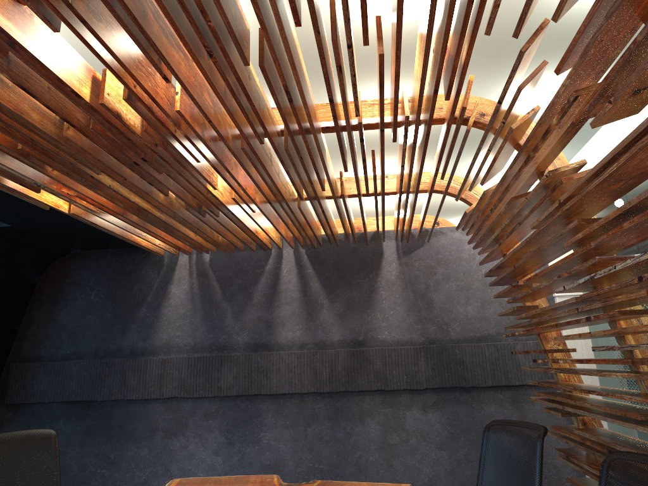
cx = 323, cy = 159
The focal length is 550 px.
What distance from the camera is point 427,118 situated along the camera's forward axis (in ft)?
10.7

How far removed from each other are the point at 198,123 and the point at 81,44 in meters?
0.96

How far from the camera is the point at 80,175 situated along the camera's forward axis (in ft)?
12.9

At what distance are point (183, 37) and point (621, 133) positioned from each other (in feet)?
13.1

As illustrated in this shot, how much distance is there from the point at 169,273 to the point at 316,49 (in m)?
4.27

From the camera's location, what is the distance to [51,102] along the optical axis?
2887mm

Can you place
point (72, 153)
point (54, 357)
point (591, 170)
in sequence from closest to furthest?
point (591, 170) → point (72, 153) → point (54, 357)

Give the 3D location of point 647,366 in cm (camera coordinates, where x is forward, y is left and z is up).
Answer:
(304, -177, -113)

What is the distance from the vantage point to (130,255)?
276 inches

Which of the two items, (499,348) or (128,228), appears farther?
(499,348)

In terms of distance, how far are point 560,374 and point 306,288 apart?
3002mm

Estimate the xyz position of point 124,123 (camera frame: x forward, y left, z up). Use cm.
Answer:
(311, 112, 20)

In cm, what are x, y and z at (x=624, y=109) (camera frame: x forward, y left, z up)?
(219, -119, 20)

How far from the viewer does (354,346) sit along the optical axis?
6.36 metres

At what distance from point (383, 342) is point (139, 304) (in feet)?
9.80

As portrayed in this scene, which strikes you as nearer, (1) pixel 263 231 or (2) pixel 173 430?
(1) pixel 263 231

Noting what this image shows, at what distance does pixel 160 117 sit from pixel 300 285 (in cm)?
403

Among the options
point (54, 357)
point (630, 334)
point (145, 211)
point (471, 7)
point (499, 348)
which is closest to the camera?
point (471, 7)

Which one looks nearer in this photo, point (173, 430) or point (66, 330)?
point (173, 430)

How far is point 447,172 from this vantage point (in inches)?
246

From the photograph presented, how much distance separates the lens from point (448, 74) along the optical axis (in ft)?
9.19

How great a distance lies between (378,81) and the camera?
2.87 m

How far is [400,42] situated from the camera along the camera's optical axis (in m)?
2.42
